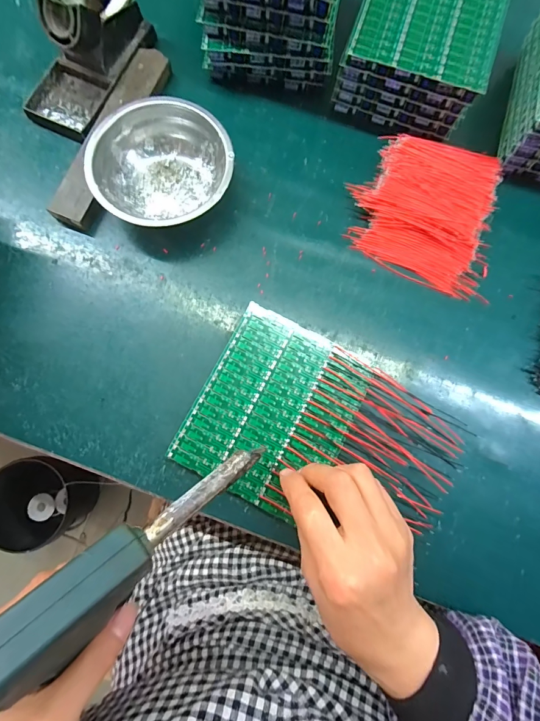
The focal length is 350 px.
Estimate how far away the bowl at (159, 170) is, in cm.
32.9
